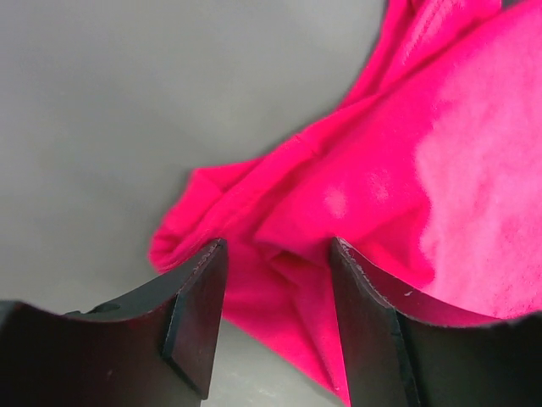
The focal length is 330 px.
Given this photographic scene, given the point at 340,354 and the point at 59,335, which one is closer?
the point at 59,335

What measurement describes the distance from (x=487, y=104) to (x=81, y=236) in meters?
0.20

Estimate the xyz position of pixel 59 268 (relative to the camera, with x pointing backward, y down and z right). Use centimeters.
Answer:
(-14.1, 2.8, -9.3)

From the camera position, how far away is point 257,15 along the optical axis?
15.5 cm

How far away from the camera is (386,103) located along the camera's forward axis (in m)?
0.15

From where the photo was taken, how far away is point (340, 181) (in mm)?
140

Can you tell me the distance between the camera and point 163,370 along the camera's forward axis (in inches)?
2.77

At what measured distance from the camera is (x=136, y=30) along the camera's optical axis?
142mm

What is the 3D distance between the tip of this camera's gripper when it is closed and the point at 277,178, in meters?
0.03

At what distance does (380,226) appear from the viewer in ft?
0.48

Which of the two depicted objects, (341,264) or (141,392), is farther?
(341,264)

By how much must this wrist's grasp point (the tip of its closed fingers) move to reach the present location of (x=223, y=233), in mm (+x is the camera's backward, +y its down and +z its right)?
(-4, -6, -25)

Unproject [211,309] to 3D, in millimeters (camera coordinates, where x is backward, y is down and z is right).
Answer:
(-116, 37, -23)

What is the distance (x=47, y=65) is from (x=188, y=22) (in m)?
0.06

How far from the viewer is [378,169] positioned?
14.1 centimetres

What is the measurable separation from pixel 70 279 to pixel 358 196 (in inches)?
5.09

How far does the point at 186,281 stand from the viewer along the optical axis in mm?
95

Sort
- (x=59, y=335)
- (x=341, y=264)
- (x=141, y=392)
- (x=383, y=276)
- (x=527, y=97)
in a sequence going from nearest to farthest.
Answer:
1. (x=59, y=335)
2. (x=141, y=392)
3. (x=383, y=276)
4. (x=341, y=264)
5. (x=527, y=97)

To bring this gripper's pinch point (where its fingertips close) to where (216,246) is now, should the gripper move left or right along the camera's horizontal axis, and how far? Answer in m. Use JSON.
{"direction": "left", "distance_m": 0.025}

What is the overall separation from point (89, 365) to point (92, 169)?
4.42 inches

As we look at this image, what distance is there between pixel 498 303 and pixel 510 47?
12.8 centimetres

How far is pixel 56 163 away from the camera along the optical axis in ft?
0.45

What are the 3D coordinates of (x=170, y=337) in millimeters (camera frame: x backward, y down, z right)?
(-75, 30, -24)

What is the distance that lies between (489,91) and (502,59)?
0.062 feet

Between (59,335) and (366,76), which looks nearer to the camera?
(59,335)

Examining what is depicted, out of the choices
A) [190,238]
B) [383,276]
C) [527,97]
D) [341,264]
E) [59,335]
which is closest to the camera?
[59,335]

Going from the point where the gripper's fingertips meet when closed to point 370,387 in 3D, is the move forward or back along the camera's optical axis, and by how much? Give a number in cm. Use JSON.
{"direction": "back", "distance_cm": 6.6}
